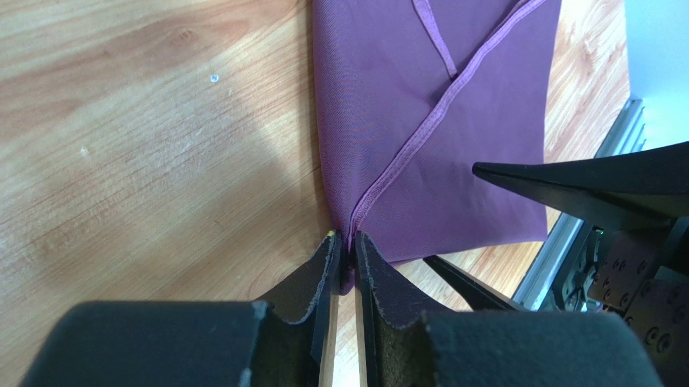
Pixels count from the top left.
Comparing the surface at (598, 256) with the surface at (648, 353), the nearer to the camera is the surface at (648, 353).
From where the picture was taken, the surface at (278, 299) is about 0.078 metres away.
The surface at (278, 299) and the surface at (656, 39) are 0.670 metres apart.
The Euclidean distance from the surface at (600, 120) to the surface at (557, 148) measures 0.142 metres.
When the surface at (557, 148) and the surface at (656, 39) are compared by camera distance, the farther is the surface at (656, 39).
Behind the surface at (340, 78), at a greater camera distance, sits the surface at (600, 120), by 0.267 metres.
